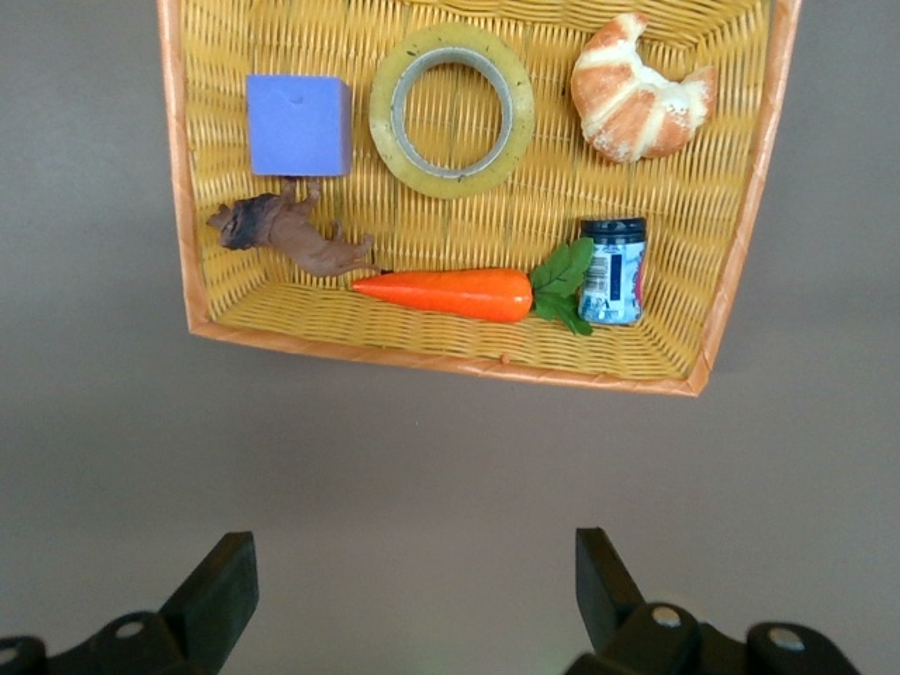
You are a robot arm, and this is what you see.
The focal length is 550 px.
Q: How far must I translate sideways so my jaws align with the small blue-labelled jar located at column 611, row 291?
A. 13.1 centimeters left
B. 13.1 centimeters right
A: B.
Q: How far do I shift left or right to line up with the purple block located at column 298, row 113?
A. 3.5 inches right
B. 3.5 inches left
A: B.
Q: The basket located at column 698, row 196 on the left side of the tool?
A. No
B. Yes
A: A.
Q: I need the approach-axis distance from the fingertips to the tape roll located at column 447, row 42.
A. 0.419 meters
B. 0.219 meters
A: B.
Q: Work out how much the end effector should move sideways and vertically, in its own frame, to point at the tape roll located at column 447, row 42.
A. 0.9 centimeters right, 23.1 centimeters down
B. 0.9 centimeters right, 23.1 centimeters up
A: B.
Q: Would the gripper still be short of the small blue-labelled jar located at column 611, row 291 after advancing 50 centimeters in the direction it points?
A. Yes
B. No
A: B.
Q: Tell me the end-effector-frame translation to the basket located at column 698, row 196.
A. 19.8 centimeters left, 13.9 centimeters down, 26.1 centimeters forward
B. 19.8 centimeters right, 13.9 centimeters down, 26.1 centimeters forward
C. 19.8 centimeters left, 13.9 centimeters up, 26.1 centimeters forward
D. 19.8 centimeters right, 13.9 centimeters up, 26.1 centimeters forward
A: D.
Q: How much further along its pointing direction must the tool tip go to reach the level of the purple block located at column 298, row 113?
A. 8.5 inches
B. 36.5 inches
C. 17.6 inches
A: A.
